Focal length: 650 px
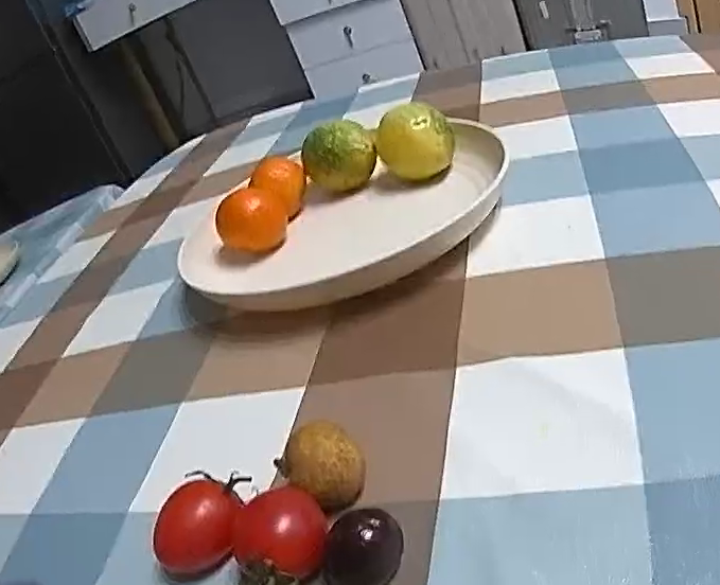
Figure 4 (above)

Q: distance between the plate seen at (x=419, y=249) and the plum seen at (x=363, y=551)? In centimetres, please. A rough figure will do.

about 15 cm

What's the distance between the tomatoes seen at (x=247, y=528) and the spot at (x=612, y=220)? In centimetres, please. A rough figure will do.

about 22 cm

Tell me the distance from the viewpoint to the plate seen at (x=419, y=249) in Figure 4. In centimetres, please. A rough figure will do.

about 28 cm

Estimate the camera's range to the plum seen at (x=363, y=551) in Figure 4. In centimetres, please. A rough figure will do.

about 17 cm

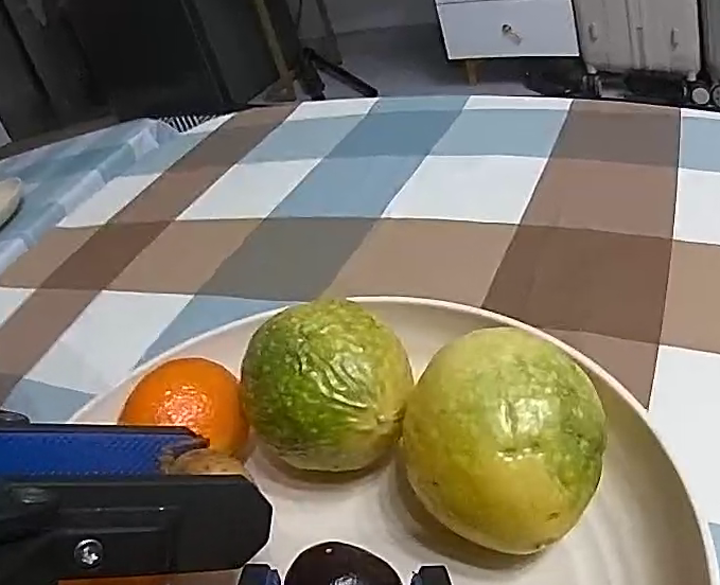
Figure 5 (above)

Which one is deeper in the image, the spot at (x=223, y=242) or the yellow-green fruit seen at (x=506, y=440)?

the spot at (x=223, y=242)

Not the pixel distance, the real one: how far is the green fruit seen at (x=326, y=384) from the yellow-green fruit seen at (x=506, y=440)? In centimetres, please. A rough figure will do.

about 5 cm

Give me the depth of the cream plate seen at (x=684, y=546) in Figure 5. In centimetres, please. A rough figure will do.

about 11 cm

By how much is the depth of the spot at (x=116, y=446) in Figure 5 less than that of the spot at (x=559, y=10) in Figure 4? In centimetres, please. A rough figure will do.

143 cm

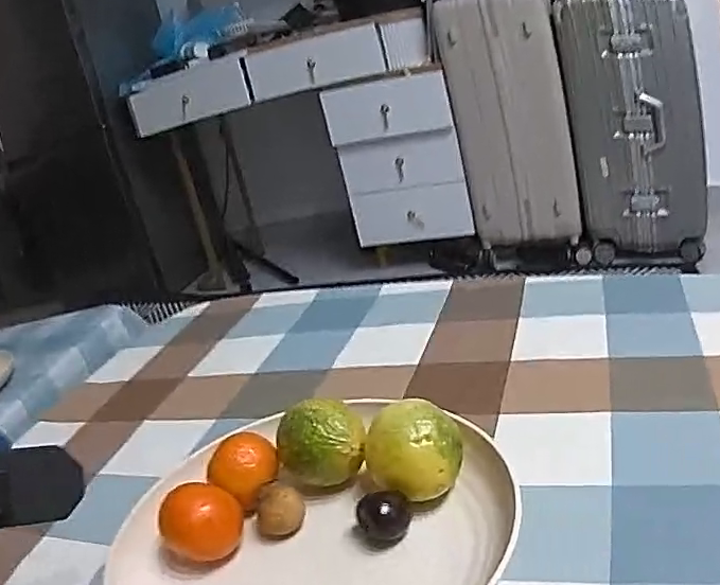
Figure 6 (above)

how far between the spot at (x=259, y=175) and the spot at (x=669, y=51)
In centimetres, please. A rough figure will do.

about 144 cm

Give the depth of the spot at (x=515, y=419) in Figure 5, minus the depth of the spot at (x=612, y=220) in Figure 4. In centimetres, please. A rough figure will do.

-17 cm

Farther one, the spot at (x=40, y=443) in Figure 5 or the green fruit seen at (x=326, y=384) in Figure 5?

the green fruit seen at (x=326, y=384) in Figure 5

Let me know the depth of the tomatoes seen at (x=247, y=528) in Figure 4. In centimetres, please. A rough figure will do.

about 18 cm

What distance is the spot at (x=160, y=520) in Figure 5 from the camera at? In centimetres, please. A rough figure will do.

about 11 cm

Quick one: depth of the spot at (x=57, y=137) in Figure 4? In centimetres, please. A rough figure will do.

about 202 cm

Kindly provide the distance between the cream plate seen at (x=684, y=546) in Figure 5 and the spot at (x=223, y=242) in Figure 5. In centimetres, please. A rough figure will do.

about 26 cm

